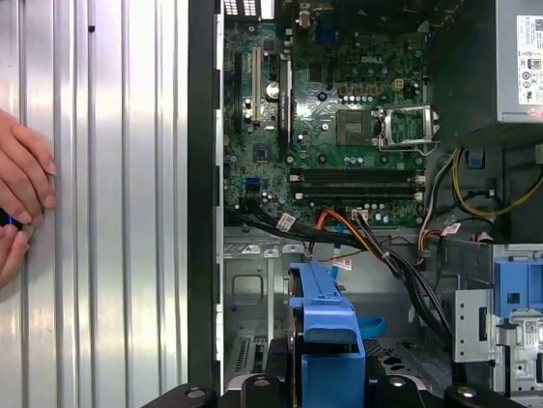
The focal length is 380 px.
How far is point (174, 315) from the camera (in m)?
0.463
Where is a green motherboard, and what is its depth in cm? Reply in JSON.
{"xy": [358, 74], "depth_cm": 46.5}
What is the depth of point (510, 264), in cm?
31.6
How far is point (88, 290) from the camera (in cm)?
45.7
